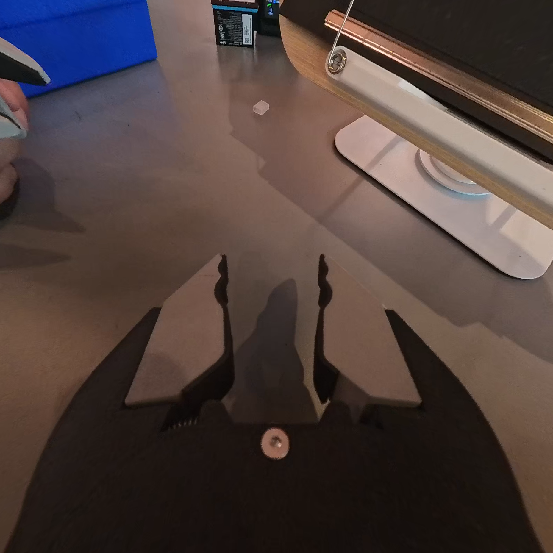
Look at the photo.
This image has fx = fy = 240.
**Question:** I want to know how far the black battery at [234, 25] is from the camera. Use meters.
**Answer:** 0.307 metres

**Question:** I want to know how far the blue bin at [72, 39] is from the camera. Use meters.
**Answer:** 0.239 metres

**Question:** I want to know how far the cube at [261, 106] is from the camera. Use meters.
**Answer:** 0.266 metres

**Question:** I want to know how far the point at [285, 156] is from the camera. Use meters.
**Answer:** 0.243 metres

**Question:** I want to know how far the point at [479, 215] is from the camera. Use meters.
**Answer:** 0.226 metres

